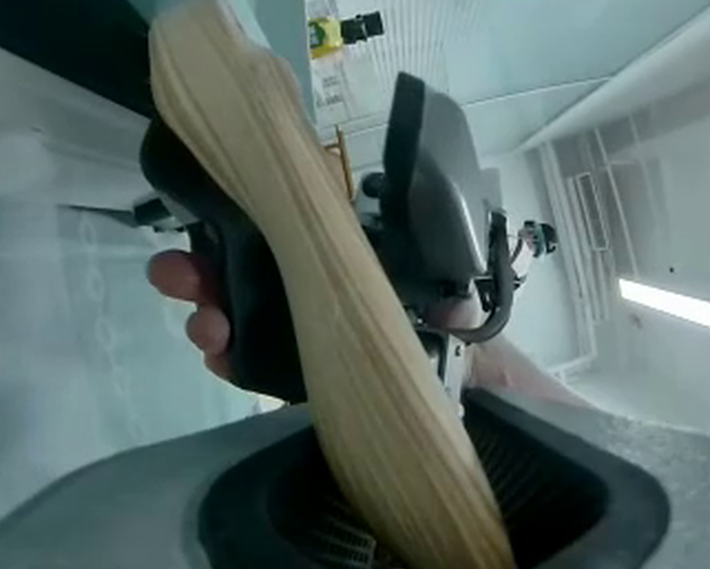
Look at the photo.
### Relative to the camera, is point (483, 74) nearer than point (580, 191)?
Yep.

### Please verify whether the lens is less than 40 centimetres from point (158, 313).
Yep.

### Checking: how far is point (691, 220) from my camera right now? Reply in plain English.
190.1 centimetres, roughly.

### How much farther into the scene does point (620, 408) lie than point (520, 69)? Reply in plain English.
My estimate is 161.4 centimetres.

### Tell me the distance from the viewpoint to point (558, 60). Reply in plain English.
Roughly 109.7 centimetres.

